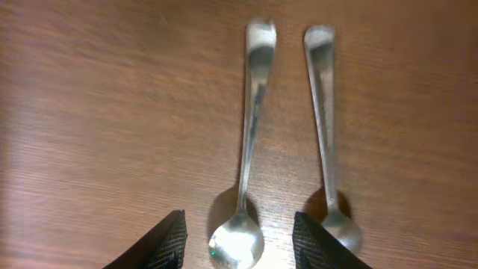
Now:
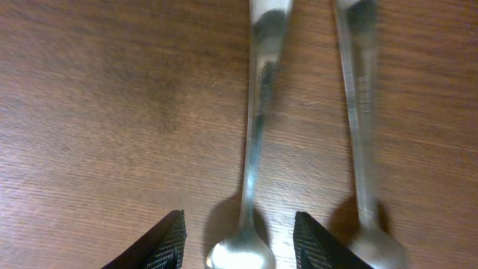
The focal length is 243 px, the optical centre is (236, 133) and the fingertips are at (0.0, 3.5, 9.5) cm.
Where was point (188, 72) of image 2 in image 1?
[200, 95]
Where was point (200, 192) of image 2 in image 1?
[206, 185]
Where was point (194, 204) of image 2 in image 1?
[201, 194]
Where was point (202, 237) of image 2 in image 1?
[207, 221]
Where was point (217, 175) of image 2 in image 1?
[220, 171]
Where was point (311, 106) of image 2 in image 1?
[289, 121]
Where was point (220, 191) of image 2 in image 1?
[222, 184]
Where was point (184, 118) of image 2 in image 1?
[195, 128]
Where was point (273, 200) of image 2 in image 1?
[261, 191]
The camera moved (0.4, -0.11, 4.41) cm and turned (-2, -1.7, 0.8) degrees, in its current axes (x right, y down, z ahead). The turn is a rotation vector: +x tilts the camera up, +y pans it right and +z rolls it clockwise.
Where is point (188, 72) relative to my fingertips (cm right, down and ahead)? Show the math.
Match in image 1: (200, 95)
Lens distortion: small
With the camera's turn undone = (200, 95) rotated by (2, 1.7, -0.8) degrees = (207, 87)
Shift in x = 207 − 188 = 19 px
Pixels from centre = 207 − 236 = -29 px
Depth = (focal length × move right − pixels from centre × move ahead) / shift = (243 × 0.4 − (-29) × 4.41) / 19 = (97.2 − (-127.89)) / 19 = 225.09 / 19 = 11.8 cm
Right of the camera = (x − centre x) × depth / focal length = (188 − 236) × 11.8 / 243 = -2.3 cm
Down from the camera = (y − centre y) × depth / focal length = (72 − 133) × 11.8 / 243 = -3.0 cm
Offset = (right, down, depth) − fingertips = (-2.3, -3.0, 11.8) − (0.0, 3.5, 9.5) = (-2.3, -6.5, 2.3) cm
Would the fingertips close on that exact spot? no
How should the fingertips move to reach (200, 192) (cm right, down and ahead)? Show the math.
Match in image 1: (206, 185)
Lens distortion: small
With the camera's turn undone = (206, 185) rotated by (2, 1.7, -0.8) degrees = (214, 176)
Shift in y = 176 − 192 = -16 px
Pixels from centre = 176 − 133 = 43 px
Depth = (focal length × move down − pixels from centre × move ahead) / shift = (243 × (-0.11) − 43 × 4.41) / (-16) = (-26.73 − 189.63) / (-16) = -216.36 / (-16) = 13.5 cm
Right of the camera = (x − centre x) × depth / focal length = (200 − 236) × 13.5 / 243 = -2.0 cm
Down from the camera = (y − centre y) × depth / focal length = (192 − 133) × 13.5 / 243 = 3.3 cm
Offset = (right, down, depth) − fingertips = (-2.0, 3.3, 13.5) − (0.0, 3.5, 9.5) = (-2.0, -0.2, 4.0) cm
Would the fingertips close on that exact spot? no
